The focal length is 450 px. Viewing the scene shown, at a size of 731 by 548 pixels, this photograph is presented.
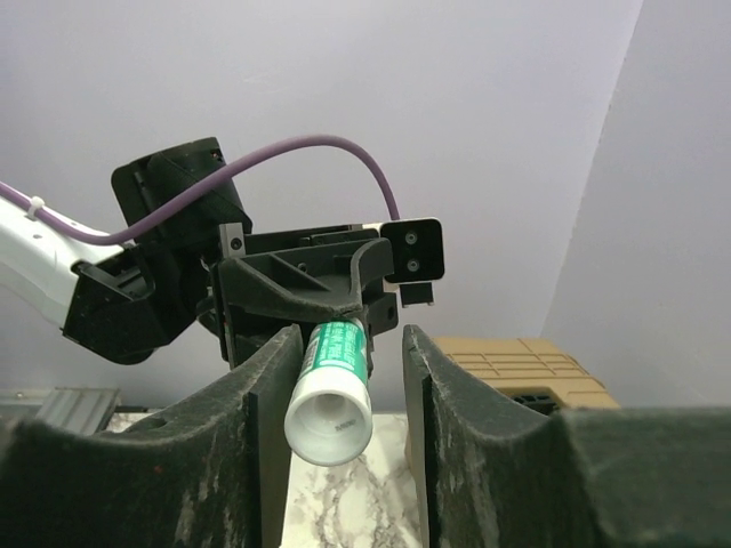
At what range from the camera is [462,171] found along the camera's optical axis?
707mm

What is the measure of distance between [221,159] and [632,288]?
0.623 m

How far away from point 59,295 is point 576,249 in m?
0.747

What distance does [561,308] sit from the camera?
81.3cm

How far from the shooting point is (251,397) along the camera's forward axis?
8.8 centimetres

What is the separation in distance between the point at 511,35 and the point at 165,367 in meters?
0.745

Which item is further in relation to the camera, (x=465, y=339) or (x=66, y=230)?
(x=465, y=339)

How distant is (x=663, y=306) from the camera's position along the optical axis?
0.610 metres

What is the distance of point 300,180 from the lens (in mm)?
665

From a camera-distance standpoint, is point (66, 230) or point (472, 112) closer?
point (66, 230)

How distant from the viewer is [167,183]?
266 millimetres

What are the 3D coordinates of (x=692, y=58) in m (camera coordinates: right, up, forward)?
(0.424, 0.286, 0.579)

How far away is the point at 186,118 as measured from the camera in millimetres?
603

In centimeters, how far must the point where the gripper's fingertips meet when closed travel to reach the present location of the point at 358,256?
7.9

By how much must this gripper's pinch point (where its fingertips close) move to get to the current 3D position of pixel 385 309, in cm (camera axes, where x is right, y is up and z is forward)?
(1.5, 0.1, 10.9)

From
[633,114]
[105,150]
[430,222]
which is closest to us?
[430,222]

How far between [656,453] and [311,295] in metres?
0.157

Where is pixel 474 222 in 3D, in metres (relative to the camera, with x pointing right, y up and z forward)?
(0.175, 0.092, 0.745)

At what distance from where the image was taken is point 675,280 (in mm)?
593

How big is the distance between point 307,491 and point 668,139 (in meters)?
0.694

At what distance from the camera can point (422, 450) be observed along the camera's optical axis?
0.093 metres

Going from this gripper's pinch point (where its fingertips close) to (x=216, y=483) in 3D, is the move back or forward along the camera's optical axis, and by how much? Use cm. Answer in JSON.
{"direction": "back", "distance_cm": 8.3}

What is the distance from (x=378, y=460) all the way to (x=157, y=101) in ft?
1.984

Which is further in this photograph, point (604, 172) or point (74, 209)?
point (604, 172)

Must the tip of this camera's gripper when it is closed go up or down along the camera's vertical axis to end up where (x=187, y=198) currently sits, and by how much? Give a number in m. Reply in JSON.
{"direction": "up", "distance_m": 0.066}

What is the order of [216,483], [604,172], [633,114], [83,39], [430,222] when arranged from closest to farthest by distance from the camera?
[216,483] < [430,222] < [83,39] < [633,114] < [604,172]

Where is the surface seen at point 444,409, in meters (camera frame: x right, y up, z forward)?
(0.013, -0.023, 0.079)
